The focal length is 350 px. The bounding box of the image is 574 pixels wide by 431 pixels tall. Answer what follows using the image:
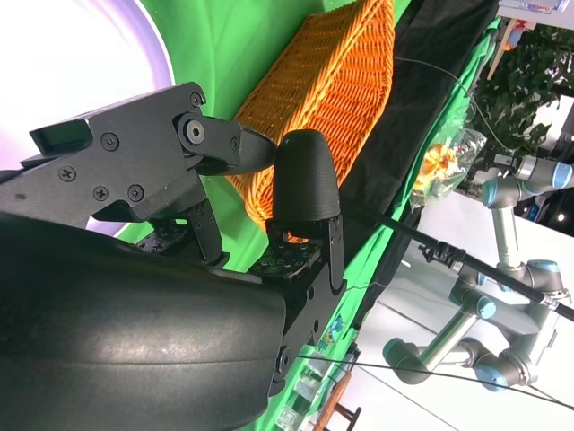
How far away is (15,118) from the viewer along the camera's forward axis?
0.20 m

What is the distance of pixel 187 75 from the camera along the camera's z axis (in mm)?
285

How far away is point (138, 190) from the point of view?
9.7 centimetres

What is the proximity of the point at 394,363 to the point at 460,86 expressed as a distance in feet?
3.55

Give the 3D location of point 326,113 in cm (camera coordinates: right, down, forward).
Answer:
(5.0, -14.7, 50.9)

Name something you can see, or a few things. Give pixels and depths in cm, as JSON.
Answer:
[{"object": "table", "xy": [211, 49], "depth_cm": 29.5}]

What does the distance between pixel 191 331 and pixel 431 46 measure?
1.19m

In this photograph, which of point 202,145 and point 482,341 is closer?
point 202,145

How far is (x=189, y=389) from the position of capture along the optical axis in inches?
3.05

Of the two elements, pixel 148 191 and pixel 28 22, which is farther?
pixel 28 22

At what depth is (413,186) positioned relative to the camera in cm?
106.1

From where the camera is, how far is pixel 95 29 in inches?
8.39

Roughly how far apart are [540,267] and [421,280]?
1.654 ft

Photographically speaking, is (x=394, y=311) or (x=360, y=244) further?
(x=394, y=311)

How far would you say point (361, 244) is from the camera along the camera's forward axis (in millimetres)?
923

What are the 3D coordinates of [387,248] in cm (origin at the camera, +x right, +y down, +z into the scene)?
(32.9, 11.5, 119.0)

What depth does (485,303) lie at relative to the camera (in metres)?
1.33

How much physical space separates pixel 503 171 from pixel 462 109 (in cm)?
30.0
